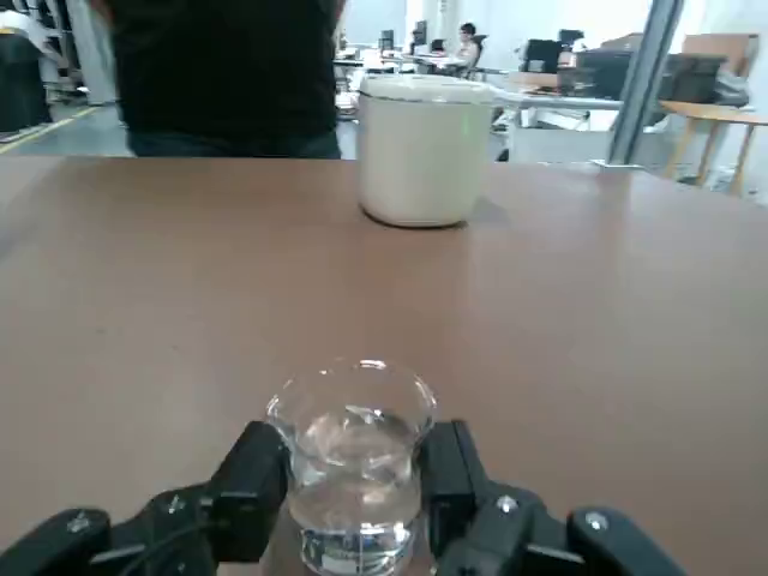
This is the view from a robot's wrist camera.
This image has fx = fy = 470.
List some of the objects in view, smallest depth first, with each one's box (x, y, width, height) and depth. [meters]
1. white canister: [358, 74, 135, 153]; 0.428 m
2. wooden stool: [661, 101, 107, 93]; 2.064 m
3. white desk: [494, 88, 129, 22]; 2.189 m
4. black computer monitor: [521, 40, 42, 33]; 2.320 m
5. white desk: [412, 54, 54, 13]; 5.336 m
6. black computer monitor: [414, 20, 13, 26]; 5.341 m
7. black computer monitor: [379, 29, 16, 21]; 5.346 m

